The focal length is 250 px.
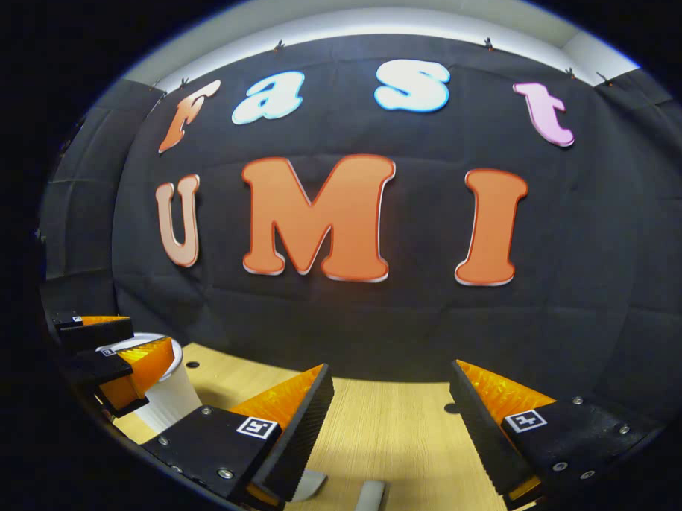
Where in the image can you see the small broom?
(369,505)

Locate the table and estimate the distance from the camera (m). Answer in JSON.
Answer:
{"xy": [388, 430], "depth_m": 0.295}

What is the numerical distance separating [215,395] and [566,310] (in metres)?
0.885

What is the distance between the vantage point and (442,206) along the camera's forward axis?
1.251 feet

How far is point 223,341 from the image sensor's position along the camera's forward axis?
1.835 feet

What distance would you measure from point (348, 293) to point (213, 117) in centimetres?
65.8

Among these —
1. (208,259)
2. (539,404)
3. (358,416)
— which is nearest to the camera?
(539,404)

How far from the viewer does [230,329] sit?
558mm

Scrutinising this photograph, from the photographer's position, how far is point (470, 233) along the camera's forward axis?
382 millimetres

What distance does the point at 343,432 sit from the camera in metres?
0.296

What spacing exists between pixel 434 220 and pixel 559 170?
0.339 meters

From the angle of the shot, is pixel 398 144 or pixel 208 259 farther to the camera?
pixel 208 259

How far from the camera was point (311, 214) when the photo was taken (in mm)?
440

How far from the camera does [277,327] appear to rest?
20.87 inches

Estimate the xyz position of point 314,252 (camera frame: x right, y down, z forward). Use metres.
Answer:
(-0.050, -0.006, 0.456)

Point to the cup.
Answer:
(165, 400)

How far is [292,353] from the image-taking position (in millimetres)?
532

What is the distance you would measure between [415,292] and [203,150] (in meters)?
0.654

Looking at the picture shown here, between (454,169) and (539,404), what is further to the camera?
(454,169)

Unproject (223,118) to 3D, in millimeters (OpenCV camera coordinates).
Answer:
(-338, -417, 486)

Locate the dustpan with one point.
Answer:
[309,483]
